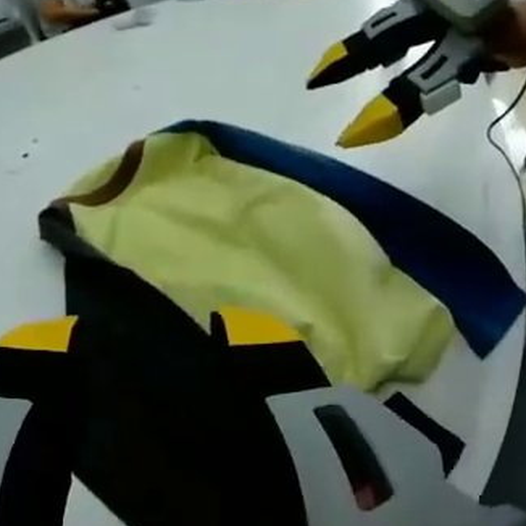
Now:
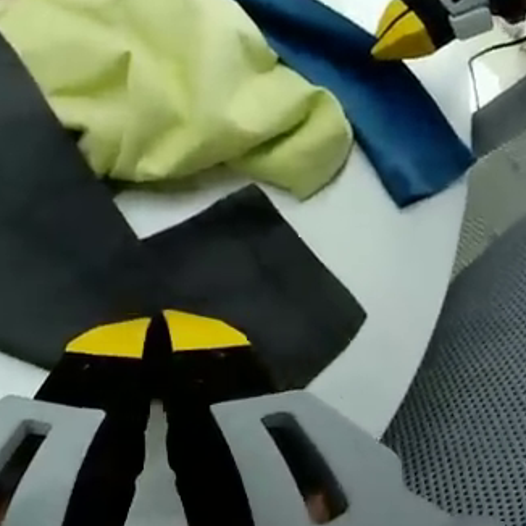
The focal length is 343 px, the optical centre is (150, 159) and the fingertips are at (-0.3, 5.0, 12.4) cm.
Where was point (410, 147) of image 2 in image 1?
[485, 306]
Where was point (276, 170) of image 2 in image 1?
[409, 372]
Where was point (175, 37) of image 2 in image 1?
[313, 264]
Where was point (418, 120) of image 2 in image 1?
[488, 281]
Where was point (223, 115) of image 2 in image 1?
[375, 348]
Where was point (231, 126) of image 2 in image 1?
[381, 357]
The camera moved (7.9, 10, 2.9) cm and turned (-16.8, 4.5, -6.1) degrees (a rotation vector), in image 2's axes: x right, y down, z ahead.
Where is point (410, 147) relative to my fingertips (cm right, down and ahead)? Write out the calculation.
In image 1: (485, 306)
Lens distortion: too large to triangulate
Depth ≈ 17.4 cm
Right of the camera ≈ 16.8 cm
Down from the camera ≈ -0.7 cm
From the fingertips = (right, down, depth) - fingertips = (16.8, -0.7, 17.4) - (-0.3, 5.0, 12.4) = (17.1, -5.7, 5.0) cm
Is that point where the fingertips would close? no
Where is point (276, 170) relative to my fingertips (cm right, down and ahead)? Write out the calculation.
In image 1: (409, 372)
Lens distortion: too large to triangulate
Depth ≈ 15.8 cm
Right of the camera ≈ 6.1 cm
Down from the camera ≈ 0.5 cm
From the fingertips = (right, down, depth) - fingertips = (6.1, 0.5, 15.8) - (-0.3, 5.0, 12.4) = (6.4, -4.5, 3.4) cm
Is that point where the fingertips would close? no
